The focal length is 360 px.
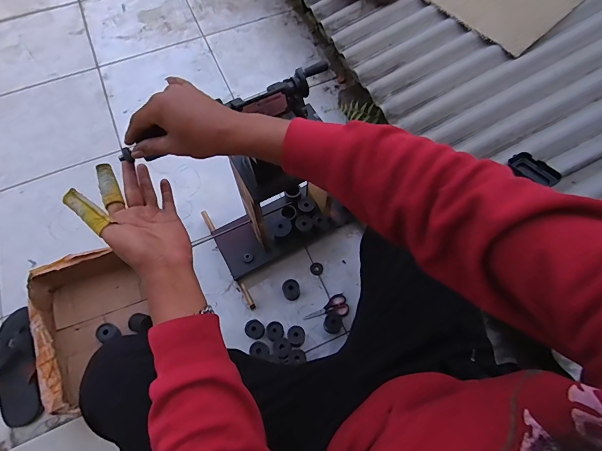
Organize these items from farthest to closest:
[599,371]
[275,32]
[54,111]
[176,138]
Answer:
[275,32], [54,111], [176,138], [599,371]

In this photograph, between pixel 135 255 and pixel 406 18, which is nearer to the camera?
pixel 135 255

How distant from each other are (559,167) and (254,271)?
78.4 cm

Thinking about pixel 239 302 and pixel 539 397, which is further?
pixel 239 302

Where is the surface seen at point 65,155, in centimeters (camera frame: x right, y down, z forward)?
(-76.6, -22.7, 115.7)

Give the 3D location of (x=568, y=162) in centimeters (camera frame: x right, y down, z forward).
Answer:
(63.0, -14.9, 83.8)

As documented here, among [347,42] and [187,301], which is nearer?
[187,301]

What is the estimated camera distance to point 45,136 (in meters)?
1.18

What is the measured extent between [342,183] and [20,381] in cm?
92.5

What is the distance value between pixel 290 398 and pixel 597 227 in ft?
1.39

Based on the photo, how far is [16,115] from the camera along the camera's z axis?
119.9 centimetres

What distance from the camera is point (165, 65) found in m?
1.29

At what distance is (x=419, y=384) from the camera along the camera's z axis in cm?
42.2

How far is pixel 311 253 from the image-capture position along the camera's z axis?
3.290 feet

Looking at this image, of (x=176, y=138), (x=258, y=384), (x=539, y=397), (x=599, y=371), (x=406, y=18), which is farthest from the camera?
(x=406, y=18)

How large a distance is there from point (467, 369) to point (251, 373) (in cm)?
32.3

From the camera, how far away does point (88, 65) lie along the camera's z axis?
128.4 cm

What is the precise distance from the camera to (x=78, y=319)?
897mm

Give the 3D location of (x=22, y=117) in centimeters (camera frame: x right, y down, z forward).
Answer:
(-93.9, -36.6, 119.8)

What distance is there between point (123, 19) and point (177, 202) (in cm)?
85.8

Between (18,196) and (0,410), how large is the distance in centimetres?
60.1

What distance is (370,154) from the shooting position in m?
0.38

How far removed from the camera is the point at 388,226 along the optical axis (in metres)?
0.41
